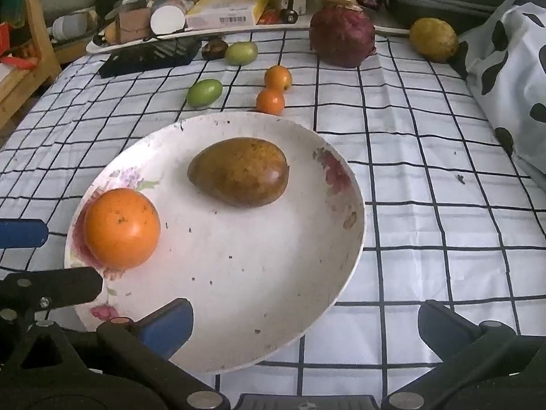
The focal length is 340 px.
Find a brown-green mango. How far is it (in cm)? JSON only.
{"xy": [239, 171], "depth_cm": 21.6}
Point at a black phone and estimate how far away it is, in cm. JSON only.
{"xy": [151, 56], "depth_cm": 39.5}
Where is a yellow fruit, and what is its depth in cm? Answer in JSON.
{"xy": [434, 38], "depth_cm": 35.4}
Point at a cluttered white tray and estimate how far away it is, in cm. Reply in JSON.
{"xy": [238, 30], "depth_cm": 42.6}
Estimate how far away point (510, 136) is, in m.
0.286
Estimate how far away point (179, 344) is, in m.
0.109
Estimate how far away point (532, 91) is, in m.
0.275
